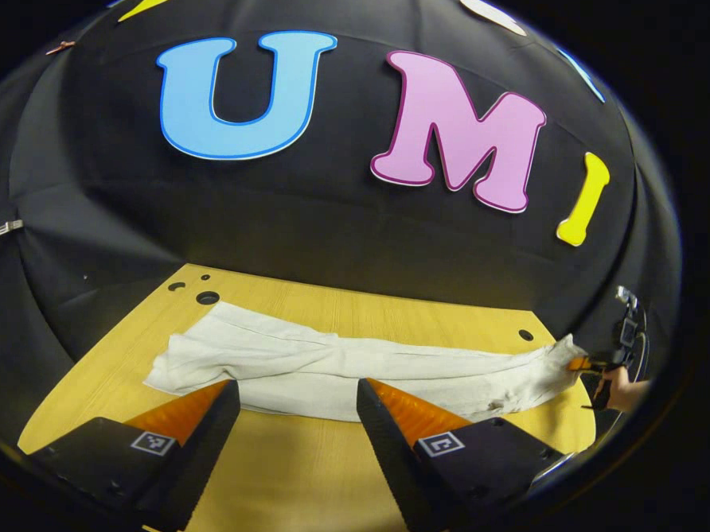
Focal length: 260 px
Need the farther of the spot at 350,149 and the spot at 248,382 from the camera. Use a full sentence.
In terms of distance to the camera, between the spot at 350,149 and the spot at 248,382 the larger belongs to the spot at 350,149.
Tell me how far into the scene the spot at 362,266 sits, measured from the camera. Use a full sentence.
Along the camera's viewing axis, the spot at 362,266 is 56.1 centimetres out.
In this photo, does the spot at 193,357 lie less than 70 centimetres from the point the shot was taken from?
yes
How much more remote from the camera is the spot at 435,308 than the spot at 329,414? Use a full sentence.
How much farther the spot at 435,308 is than the spot at 329,414 from the camera: 31.6 centimetres.
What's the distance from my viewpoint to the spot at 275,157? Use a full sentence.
Seen from the camera, the spot at 275,157 lies at a depth of 38.5 centimetres.
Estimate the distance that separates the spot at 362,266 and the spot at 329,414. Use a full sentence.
Measured in 3D, the distance from the spot at 362,266 to the spot at 329,414 is 35.3 centimetres.
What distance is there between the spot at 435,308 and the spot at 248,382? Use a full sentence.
The spot at 435,308 and the spot at 248,382 sit about 47.7 centimetres from each other.
